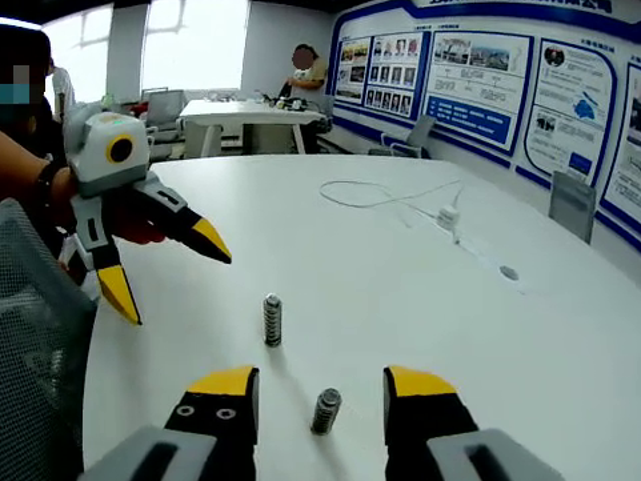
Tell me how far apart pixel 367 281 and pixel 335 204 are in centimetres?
23.9

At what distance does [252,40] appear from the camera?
359.3 cm

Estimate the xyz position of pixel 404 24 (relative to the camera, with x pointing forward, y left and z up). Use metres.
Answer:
(2.516, -0.997, 2.573)

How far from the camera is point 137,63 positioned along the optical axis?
303.0 cm

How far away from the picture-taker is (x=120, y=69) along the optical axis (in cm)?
295.2

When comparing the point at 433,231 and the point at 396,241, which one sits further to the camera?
the point at 433,231

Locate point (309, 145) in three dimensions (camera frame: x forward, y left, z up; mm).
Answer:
(2521, 100, 882)

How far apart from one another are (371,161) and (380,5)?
3531 millimetres

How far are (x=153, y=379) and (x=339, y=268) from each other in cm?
26.2

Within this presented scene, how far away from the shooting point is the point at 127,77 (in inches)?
120.91

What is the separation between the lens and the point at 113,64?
2.85 m

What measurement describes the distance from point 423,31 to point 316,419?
3416mm

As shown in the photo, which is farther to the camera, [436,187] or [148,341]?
[436,187]

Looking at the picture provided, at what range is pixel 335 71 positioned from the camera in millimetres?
4155

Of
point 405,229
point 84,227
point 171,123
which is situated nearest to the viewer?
point 84,227

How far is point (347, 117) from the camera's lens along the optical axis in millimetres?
4060

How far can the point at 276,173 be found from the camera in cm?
68.4

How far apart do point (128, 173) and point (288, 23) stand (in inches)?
194.74

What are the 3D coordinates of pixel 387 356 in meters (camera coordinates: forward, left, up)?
(0.255, -0.065, -0.114)

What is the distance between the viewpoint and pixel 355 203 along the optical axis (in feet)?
1.88

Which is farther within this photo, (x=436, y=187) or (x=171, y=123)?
(x=171, y=123)

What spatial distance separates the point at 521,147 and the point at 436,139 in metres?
0.99

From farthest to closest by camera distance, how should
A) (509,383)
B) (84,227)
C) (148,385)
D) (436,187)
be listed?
1. (436,187)
2. (509,383)
3. (148,385)
4. (84,227)
